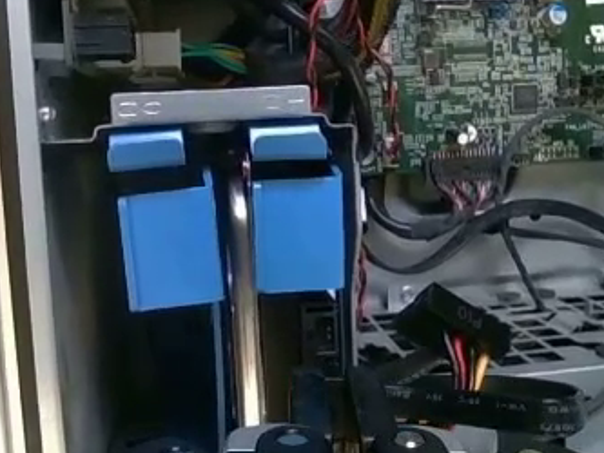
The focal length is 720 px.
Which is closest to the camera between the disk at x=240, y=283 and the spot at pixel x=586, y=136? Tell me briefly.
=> The closer one is the disk at x=240, y=283.
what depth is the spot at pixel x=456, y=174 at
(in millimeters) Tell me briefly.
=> 304 mm or so.
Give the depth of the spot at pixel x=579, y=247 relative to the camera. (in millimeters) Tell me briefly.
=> Roughly 334 mm from the viewpoint.
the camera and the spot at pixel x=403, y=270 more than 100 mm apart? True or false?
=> true
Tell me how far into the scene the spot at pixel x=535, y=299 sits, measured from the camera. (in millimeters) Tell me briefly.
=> Maybe 315 mm.
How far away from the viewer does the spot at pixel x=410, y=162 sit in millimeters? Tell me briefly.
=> That's 305 mm.
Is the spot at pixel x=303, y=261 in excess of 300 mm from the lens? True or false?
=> false
